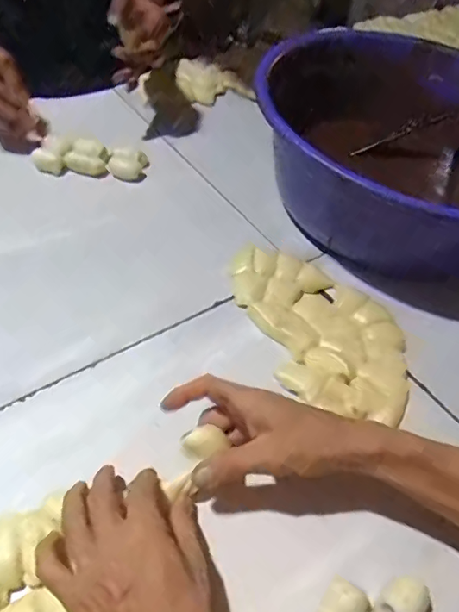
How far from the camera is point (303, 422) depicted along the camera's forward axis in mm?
364

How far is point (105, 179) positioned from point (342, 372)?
1.362ft

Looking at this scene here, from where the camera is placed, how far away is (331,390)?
18.81 inches

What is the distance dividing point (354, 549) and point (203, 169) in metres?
0.599

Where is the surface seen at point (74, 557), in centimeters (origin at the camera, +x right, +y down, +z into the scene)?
(-10.1, 16.4, 31.7)

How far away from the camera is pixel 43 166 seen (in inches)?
25.45

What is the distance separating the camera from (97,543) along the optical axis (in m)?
0.318

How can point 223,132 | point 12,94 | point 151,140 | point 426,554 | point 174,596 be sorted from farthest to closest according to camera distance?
point 223,132 → point 151,140 → point 12,94 → point 426,554 → point 174,596

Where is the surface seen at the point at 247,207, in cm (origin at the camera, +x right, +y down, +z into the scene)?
(2.9, -16.4, 80.7)

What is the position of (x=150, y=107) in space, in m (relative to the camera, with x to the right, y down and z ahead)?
(-0.126, -0.319, 0.778)

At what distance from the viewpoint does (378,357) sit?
51.2 cm

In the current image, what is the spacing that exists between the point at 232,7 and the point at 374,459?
808 mm

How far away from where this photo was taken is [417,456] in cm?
35.0

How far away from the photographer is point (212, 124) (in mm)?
810

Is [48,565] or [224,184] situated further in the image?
[224,184]

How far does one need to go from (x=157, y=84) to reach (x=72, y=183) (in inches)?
9.91

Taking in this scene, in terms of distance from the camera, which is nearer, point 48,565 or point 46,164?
point 48,565

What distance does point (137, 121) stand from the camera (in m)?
0.767

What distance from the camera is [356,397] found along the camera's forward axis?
1.539 ft

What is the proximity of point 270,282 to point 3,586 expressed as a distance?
1.248ft

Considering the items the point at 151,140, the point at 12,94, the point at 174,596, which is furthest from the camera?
the point at 151,140

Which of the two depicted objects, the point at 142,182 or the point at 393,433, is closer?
the point at 393,433

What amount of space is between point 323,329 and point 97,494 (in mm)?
286
